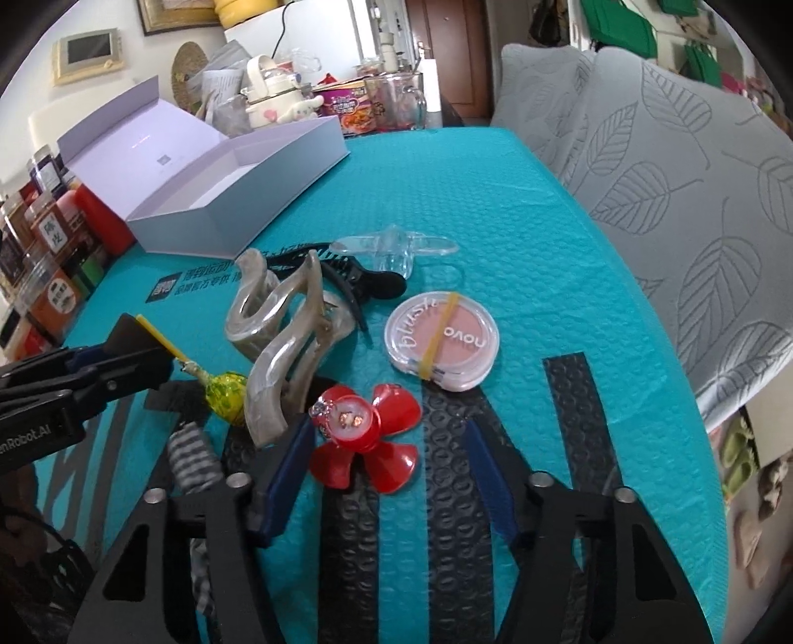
Operator: which way must the lollipop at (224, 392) travel sideways to end up centred in the photo?
A: right
B: left
Robot: A
Operator: Looking at the picture, would you say the red flower clip is left or right of the lollipop?
A: right
B: left
Robot: A
Operator: Consider the lollipop. Is the blush compact to its right or its left in the image?
A: right
B: left
Robot: A
Operator: In this gripper camera view, is the blush compact too wide to fit between fingers that open to 0.1 m?
A: No
B: Yes
Robot: A
